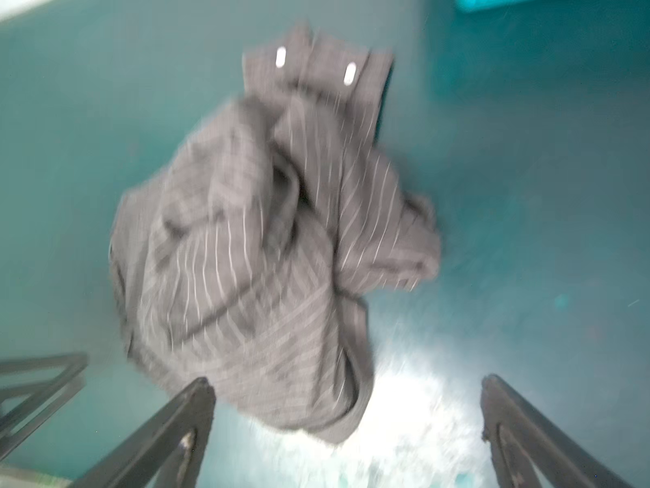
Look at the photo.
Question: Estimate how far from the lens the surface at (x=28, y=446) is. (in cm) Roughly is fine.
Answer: 41

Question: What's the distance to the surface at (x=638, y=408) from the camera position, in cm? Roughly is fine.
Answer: 20

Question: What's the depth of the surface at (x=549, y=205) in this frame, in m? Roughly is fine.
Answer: 0.23

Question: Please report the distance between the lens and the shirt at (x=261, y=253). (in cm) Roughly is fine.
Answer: 18

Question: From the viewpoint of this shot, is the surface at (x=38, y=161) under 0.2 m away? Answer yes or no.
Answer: no

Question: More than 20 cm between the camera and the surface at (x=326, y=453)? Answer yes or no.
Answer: yes

